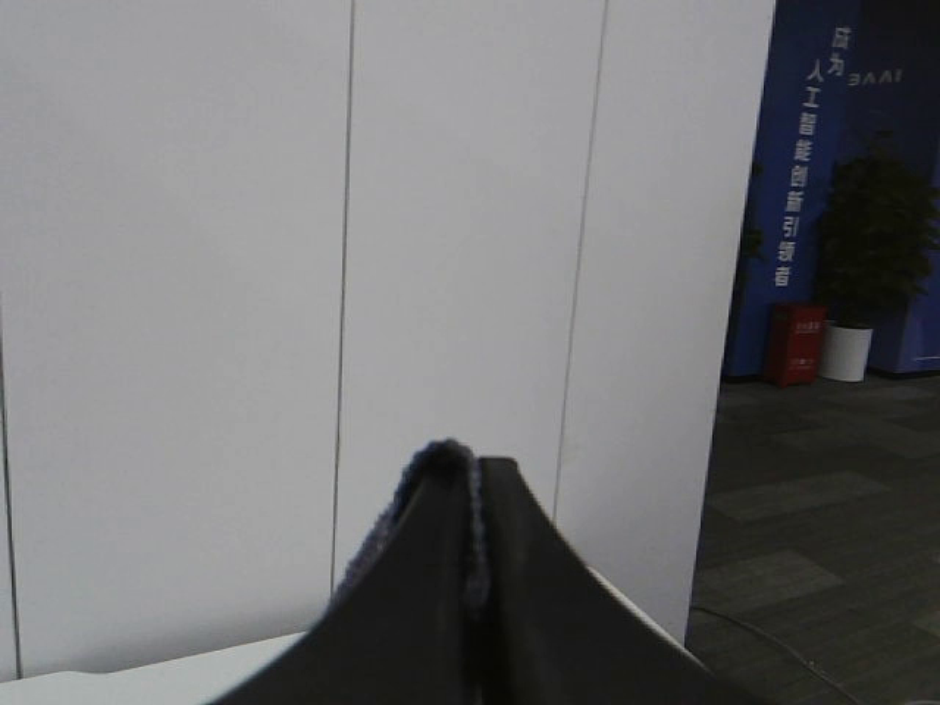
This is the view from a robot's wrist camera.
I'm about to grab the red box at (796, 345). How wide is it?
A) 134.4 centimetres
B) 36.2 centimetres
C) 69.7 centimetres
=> B
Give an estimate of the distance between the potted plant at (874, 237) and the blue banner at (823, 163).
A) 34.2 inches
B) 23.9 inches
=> B
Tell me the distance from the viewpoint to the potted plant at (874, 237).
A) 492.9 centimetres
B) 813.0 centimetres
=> A
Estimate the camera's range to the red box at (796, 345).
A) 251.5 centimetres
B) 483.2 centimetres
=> B
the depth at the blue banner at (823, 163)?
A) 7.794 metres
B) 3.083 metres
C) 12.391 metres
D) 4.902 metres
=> D
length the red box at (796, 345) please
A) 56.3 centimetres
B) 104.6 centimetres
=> A
